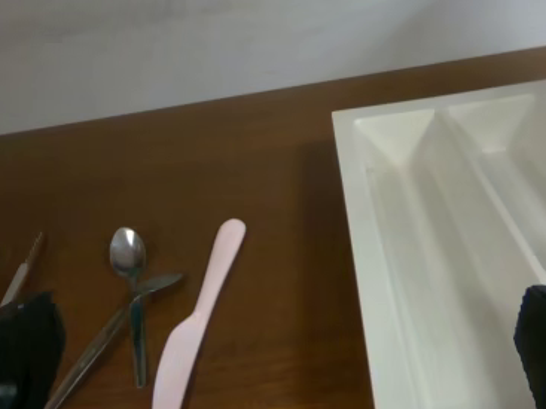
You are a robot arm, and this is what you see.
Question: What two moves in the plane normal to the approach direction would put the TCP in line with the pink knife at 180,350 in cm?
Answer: 7 to the left, 18 down

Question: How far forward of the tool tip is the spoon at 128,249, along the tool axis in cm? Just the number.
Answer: 22

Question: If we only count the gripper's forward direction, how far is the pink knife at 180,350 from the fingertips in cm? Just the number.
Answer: 14

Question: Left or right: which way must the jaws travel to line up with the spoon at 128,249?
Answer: left

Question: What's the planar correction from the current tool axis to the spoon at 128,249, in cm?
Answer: 13 to the left, 16 down

